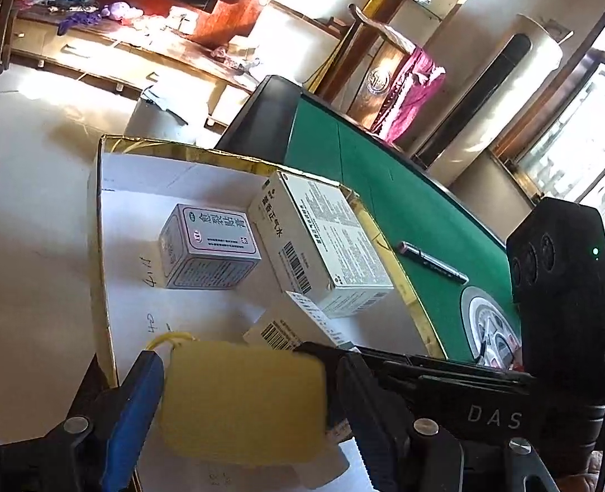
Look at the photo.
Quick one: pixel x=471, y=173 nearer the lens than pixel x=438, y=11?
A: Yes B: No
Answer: B: No
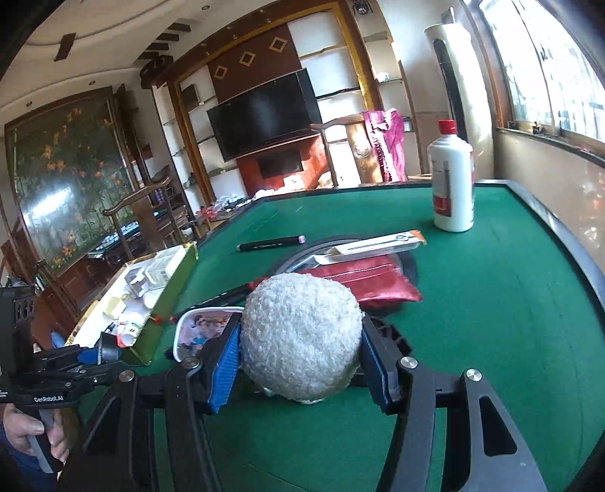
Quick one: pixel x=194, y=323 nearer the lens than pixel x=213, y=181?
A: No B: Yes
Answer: B: Yes
